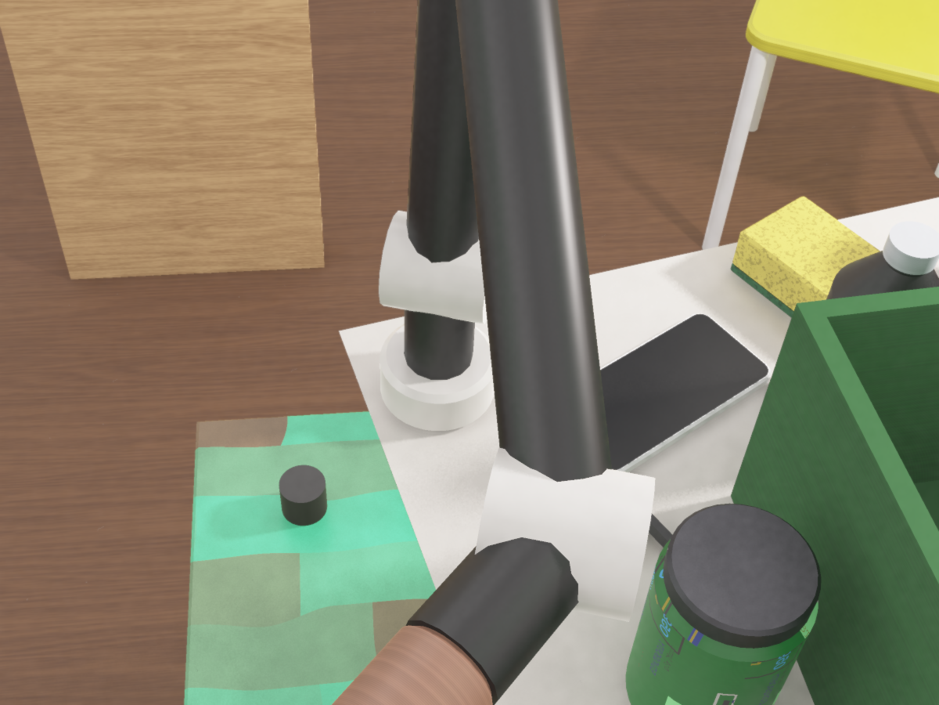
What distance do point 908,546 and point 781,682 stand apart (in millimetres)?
102

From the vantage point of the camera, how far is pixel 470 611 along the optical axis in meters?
0.436

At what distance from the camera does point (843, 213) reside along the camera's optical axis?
2.330 meters

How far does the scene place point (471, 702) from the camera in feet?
1.392

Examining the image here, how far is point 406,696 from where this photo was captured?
415 mm

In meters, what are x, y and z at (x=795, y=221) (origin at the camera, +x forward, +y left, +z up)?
(0.875, -0.230, 0.093)

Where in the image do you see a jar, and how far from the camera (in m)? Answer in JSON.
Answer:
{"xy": [724, 611], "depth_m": 0.561}

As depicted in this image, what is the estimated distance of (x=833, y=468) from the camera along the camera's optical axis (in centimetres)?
61.3

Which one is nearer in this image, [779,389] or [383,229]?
[779,389]

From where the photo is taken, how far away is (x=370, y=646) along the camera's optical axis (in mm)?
683

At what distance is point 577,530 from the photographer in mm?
454

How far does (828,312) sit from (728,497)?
0.561ft

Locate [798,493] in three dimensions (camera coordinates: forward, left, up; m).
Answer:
(0.659, -0.175, -0.075)

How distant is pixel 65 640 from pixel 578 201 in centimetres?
139.6

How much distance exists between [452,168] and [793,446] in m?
0.233

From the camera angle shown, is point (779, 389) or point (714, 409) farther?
point (714, 409)

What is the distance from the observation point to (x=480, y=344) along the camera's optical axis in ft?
2.585
